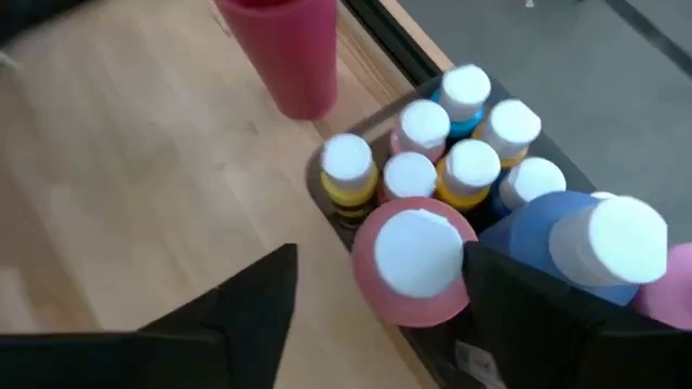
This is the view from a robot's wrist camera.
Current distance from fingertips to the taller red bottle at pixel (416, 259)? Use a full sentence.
The gap between the jaw tips and the taller red bottle at pixel (416, 259) is about 0.009m.
